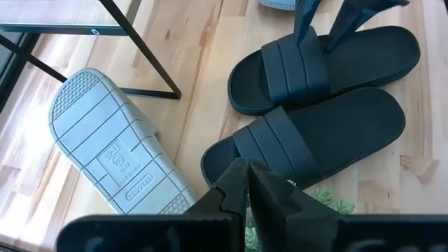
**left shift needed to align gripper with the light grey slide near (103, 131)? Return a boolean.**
True

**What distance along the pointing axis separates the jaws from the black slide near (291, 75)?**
0.171 meters.

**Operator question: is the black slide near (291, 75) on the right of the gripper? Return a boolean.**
True

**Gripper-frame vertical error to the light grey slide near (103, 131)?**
0.042 meters down.

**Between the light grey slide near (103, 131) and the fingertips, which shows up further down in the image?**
The fingertips.

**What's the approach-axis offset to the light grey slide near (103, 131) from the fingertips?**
0.158 meters.

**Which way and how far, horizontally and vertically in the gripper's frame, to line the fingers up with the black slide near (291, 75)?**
0.065 meters right, 0.023 meters up.

